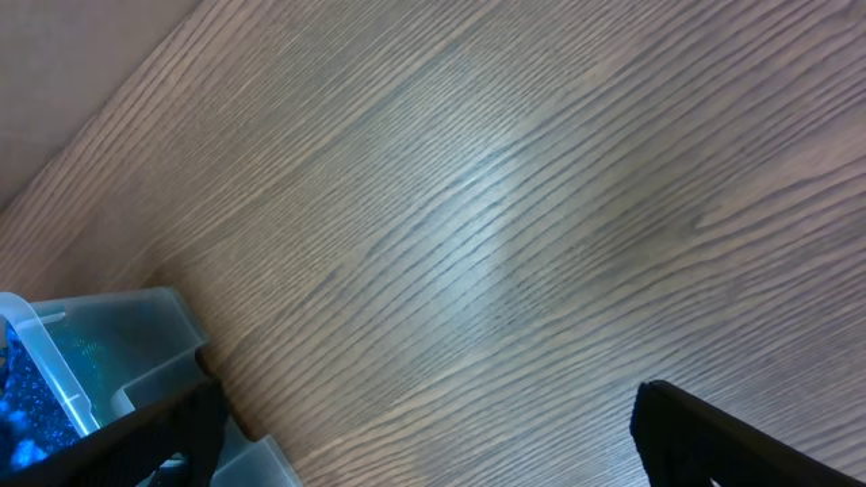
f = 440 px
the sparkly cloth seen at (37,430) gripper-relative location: 27.5 cm left, 17.6 cm down and 14.9 cm forward
